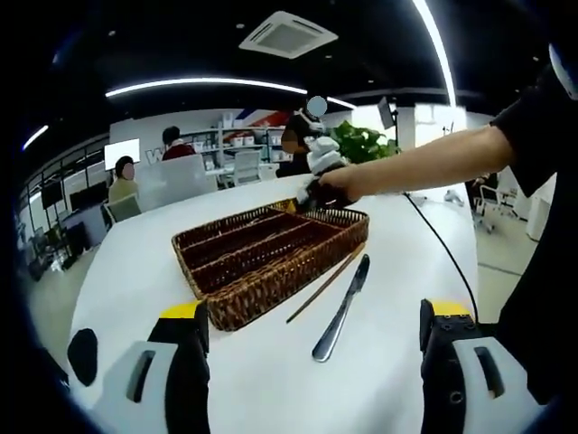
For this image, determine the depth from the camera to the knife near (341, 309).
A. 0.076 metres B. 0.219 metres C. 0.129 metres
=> B.
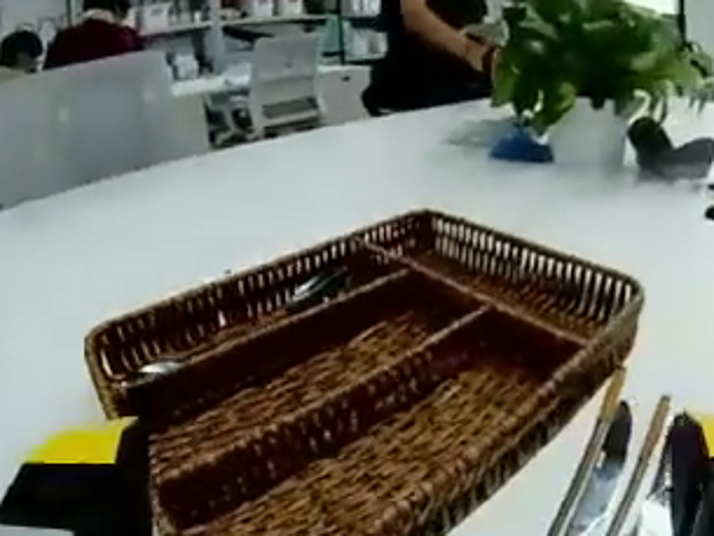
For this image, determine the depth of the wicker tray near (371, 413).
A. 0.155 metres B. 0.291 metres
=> B.
